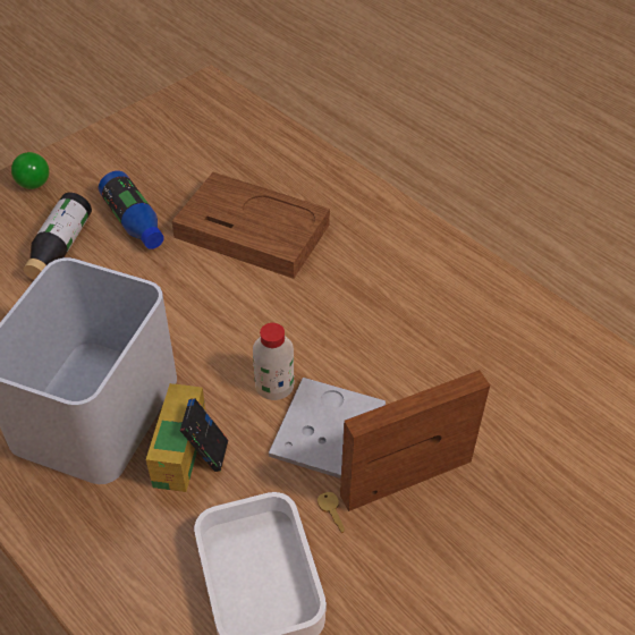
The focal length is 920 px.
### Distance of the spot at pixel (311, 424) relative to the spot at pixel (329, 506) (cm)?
approximately 11.3 centimetres

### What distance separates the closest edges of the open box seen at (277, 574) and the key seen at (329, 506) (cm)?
approximately 3.2 centimetres

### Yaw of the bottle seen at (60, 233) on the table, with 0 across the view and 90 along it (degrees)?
approximately 76°

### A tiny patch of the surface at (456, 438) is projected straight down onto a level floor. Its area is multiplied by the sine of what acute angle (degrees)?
approximately 0°

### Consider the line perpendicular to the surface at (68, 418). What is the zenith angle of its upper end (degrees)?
approximately 90°

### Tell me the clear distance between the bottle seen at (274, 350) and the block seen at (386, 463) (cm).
approximately 15.7 centimetres

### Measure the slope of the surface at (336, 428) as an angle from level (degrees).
approximately 0°

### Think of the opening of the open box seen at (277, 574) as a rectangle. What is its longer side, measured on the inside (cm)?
approximately 15.1 centimetres

